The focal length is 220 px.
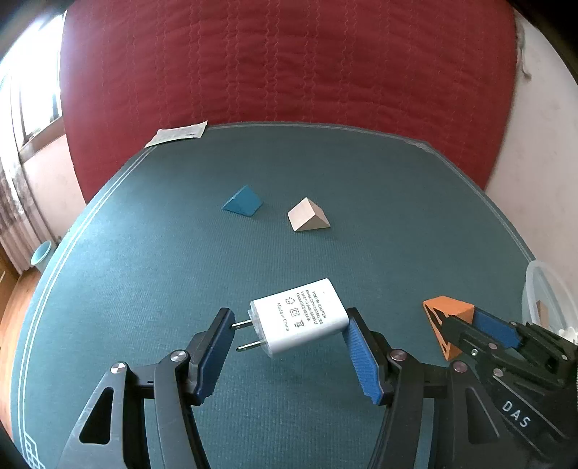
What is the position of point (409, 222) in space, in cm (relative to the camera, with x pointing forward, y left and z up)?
(27.4, -16.3, 3.4)

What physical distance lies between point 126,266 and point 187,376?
204 mm

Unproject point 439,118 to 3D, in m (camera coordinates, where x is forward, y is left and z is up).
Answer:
(0.525, -0.492, 0.426)

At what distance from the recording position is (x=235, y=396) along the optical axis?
12.4 cm

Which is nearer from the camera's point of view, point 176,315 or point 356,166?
point 176,315

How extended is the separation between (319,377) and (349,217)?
0.20 metres

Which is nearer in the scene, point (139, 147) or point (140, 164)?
point (140, 164)

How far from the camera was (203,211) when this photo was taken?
0.902ft

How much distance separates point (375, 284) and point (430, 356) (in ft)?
0.29

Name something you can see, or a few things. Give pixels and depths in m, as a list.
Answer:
- white power adapter (300, 321): 0.104 m
- plain wooden wedge (309, 215): 0.238 m
- blue wedge (242, 201): 0.263 m

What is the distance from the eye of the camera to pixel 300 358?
0.15 m

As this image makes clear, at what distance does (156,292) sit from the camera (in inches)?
7.30

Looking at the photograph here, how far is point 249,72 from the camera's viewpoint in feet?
1.53

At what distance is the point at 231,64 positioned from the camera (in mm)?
440

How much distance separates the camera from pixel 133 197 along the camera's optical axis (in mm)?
302

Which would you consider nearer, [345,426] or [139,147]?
[345,426]

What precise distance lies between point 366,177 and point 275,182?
15.9cm

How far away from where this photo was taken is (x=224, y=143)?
1.479ft
